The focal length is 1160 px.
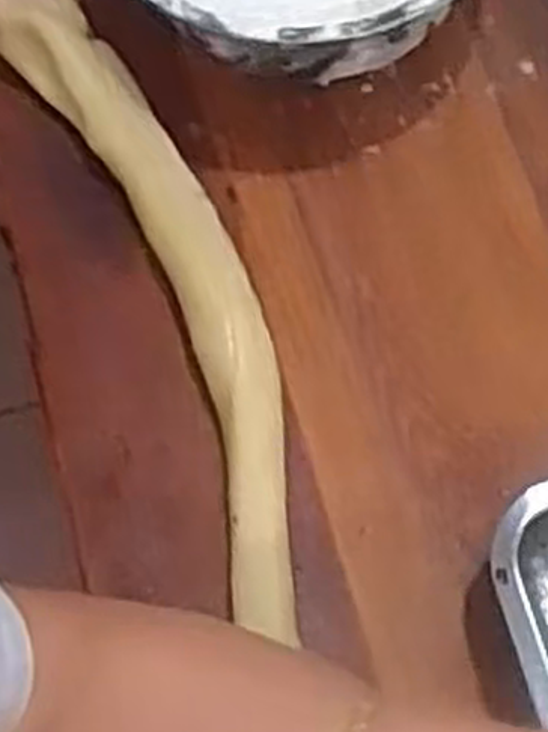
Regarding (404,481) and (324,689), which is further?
(404,481)

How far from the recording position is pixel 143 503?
1.918 feet

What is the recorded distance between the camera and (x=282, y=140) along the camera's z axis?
0.671 metres

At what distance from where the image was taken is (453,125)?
65.8 centimetres

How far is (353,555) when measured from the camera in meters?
0.555

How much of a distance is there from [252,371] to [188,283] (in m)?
0.058

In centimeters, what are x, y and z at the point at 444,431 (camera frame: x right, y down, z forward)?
(8.6, 3.3, 58.2)

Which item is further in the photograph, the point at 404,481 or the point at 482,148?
the point at 482,148

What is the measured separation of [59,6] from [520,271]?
0.922 feet

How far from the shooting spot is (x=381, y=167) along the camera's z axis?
654mm

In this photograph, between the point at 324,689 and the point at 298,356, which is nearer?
the point at 324,689

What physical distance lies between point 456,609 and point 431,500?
0.056 meters

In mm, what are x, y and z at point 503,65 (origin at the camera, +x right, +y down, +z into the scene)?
(131, -169, 680)

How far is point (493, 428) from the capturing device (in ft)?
1.913

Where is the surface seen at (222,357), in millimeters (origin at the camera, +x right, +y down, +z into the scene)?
(-25, -3, 581)

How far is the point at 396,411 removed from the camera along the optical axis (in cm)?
58.9

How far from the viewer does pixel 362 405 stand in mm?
595

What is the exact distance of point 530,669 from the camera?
482 millimetres

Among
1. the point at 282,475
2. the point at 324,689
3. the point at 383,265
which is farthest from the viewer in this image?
the point at 383,265

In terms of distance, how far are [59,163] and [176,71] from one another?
0.087m

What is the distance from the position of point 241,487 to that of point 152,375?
0.091 m

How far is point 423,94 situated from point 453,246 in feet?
0.332

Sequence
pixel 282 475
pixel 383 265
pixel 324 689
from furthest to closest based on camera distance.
pixel 383 265 → pixel 282 475 → pixel 324 689
